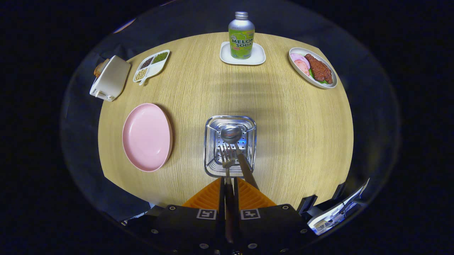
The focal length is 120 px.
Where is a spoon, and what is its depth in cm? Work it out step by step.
Pixel: (231, 134)
Endpoints: (220, 133), (242, 133)
Size in pixels = 242 - 220 = 22 px
Physical size ≈ 5.0 cm
Depth = focal length · physical size / size in pixels = 120 · 5.0 / 22 = 27.3 cm
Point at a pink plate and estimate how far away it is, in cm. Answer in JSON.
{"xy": [147, 136], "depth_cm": 27.3}
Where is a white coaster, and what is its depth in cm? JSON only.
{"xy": [259, 56], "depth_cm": 27.1}
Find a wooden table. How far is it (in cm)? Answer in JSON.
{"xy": [301, 134], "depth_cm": 25.4}
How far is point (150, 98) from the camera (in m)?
0.289
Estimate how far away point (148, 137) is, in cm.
27.3
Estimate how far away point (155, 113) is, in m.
0.271
